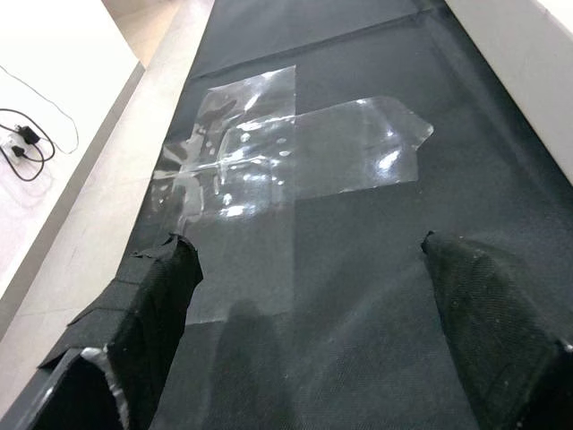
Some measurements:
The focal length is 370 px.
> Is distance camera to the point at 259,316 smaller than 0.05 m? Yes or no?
No
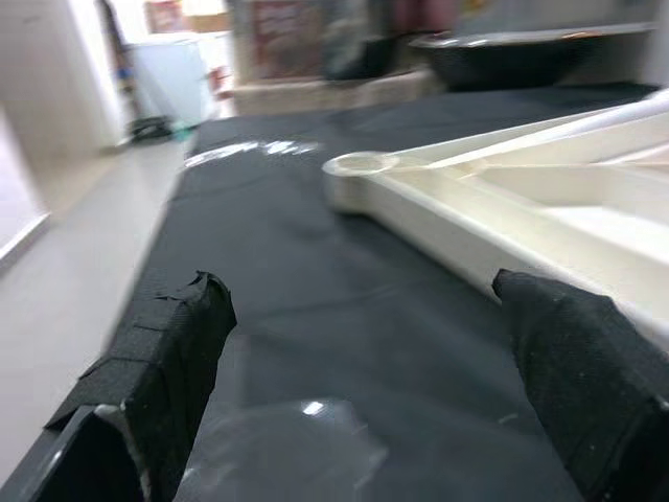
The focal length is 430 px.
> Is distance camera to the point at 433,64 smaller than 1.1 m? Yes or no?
Yes
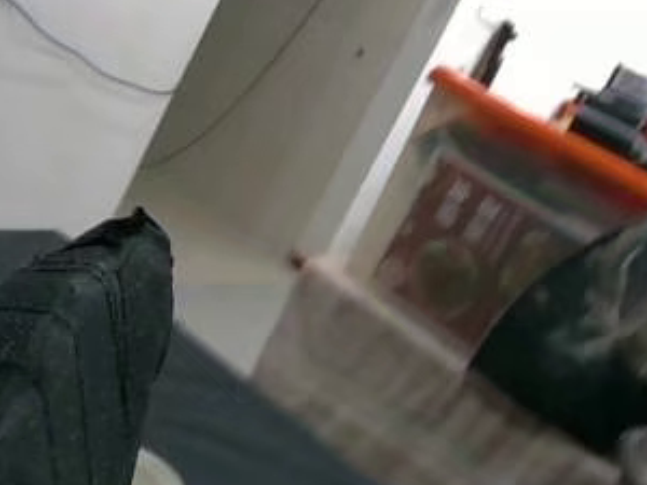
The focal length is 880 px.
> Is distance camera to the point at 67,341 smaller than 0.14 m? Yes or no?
Yes
